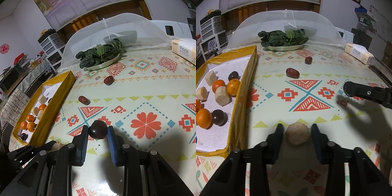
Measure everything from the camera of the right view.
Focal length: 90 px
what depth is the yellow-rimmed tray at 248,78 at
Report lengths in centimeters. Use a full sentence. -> Seen from the camera, the yellow-rimmed tray at 248,78 lies at a depth of 16.1 cm.
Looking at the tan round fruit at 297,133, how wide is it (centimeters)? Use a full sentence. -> The width across the tan round fruit at 297,133 works out to 3.0 cm.
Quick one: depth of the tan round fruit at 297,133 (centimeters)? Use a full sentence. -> The distance from the camera to the tan round fruit at 297,133 is 10.5 cm.
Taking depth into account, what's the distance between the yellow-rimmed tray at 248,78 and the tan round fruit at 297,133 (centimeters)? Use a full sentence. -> Measured point to point, the yellow-rimmed tray at 248,78 and the tan round fruit at 297,133 are 14.0 cm apart.
